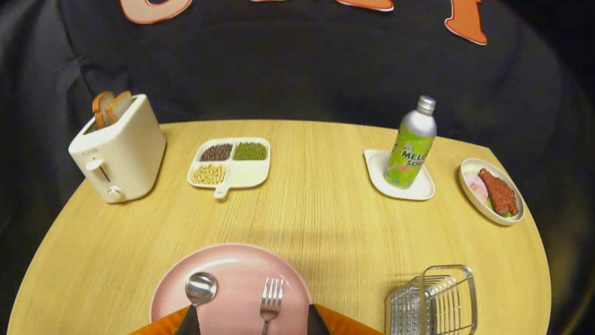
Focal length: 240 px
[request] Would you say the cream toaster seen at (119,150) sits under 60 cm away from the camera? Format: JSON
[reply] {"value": true}
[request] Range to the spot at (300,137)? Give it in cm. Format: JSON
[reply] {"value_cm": 58.4}
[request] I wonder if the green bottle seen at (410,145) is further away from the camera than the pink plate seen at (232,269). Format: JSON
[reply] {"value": true}
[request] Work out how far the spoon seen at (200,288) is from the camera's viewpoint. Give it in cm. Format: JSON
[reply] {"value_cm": 25.7}
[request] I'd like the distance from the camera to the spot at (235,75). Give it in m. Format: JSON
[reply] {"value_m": 0.663}
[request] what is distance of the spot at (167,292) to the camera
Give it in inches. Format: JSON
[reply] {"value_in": 9.6}
